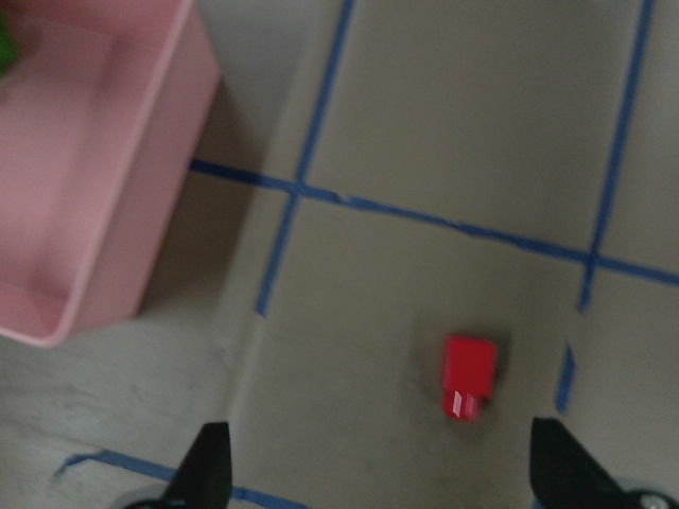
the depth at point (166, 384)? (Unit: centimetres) 37.7 centimetres.
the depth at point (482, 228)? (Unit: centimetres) 37.5 centimetres.
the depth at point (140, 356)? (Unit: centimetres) 38.0 centimetres.
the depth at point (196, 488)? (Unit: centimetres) 11.4 centimetres.
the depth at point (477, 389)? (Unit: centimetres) 33.3 centimetres.
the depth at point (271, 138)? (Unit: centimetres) 38.9 centimetres.
